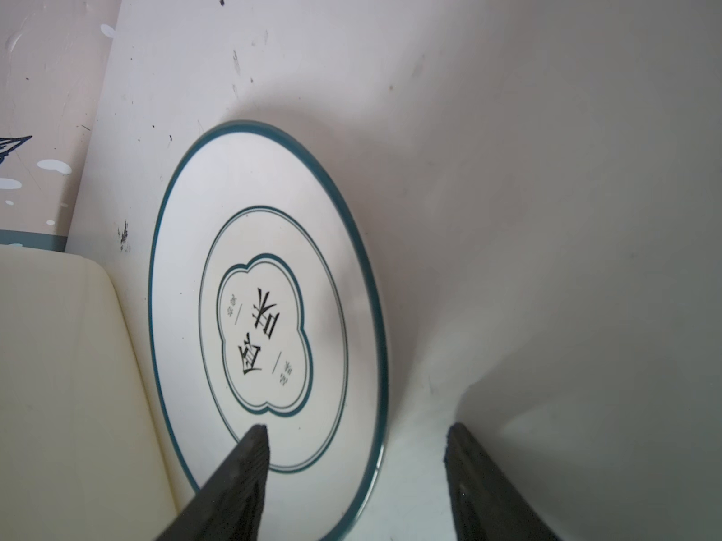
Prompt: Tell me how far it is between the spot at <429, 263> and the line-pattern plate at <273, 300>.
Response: 8 cm

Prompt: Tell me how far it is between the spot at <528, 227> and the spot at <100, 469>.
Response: 27 cm

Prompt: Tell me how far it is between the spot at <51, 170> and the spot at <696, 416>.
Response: 52 cm

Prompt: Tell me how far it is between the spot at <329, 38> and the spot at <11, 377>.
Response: 26 cm

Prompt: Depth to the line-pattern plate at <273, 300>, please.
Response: 14 cm

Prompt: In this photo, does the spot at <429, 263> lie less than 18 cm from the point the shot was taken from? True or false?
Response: True

